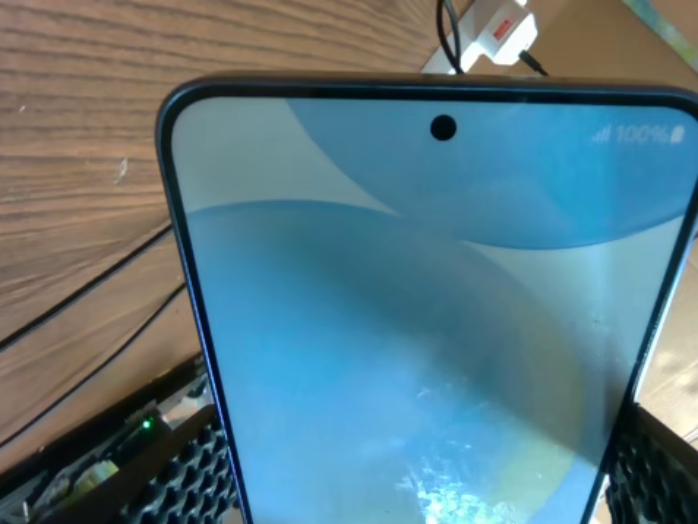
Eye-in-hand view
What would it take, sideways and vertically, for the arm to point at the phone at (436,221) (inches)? 0.2 inches right and 1.9 inches up
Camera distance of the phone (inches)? approximately 2.6 inches
